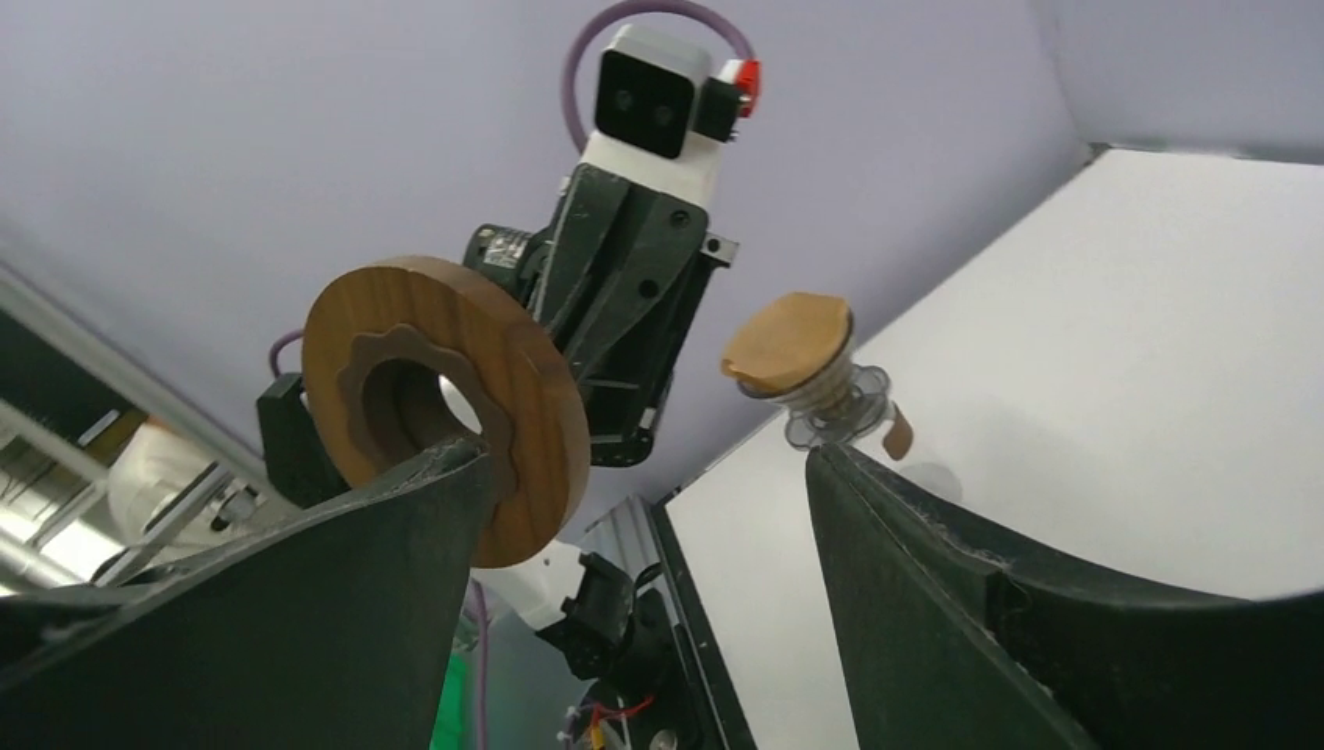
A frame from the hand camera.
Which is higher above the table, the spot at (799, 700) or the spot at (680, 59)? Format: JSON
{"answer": "spot at (680, 59)"}
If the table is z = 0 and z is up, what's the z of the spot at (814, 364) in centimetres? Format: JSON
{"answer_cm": 21.3}
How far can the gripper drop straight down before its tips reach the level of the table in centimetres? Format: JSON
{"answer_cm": 40.1}
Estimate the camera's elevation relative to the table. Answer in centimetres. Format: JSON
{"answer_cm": 47.2}
